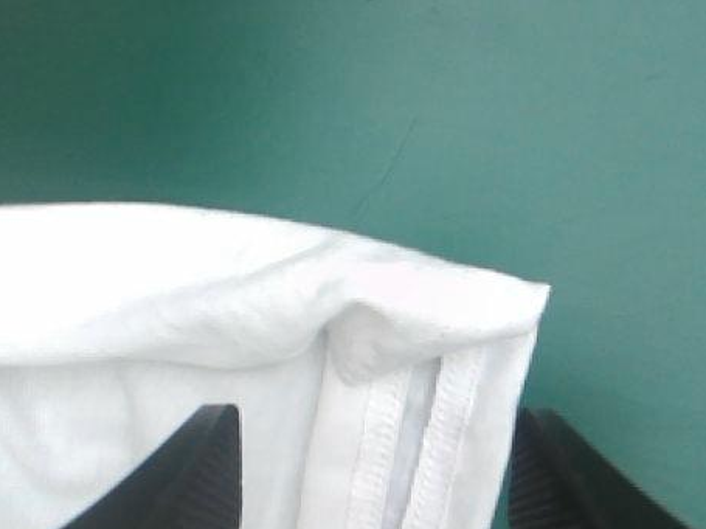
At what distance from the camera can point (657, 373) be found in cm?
17.9

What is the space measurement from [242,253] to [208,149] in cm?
2.9

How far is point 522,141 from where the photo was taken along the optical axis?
183mm

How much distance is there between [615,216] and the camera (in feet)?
0.591

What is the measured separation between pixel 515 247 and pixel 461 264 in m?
0.014

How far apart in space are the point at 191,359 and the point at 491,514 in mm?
80

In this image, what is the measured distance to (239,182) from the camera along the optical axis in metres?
0.190

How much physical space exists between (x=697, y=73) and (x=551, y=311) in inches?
2.55

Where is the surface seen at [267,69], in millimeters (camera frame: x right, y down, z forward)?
(-21, -48, 190)

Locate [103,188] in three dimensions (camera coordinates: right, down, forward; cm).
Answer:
(-6.3, -1.9, 19.4)

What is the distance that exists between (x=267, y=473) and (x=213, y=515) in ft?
0.268

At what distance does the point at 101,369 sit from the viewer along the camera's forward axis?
7.45 inches

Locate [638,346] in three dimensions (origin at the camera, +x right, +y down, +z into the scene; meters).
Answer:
(0.067, 0.019, 0.179)

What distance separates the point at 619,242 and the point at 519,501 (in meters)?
0.085

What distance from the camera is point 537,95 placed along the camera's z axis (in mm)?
182

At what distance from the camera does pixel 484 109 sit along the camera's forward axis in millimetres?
184

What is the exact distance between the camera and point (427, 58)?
0.185 m

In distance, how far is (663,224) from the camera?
17.9 centimetres
